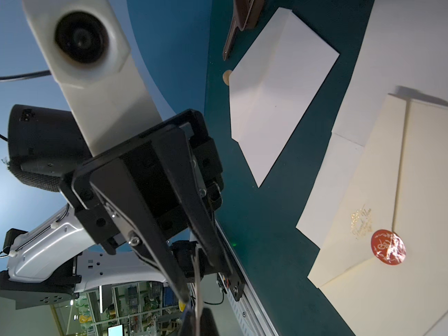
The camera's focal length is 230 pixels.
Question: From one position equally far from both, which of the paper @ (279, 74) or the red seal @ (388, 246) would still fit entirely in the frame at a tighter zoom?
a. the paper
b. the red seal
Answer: b.

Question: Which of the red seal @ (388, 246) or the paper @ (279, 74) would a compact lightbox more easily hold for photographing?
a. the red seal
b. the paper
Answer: a.

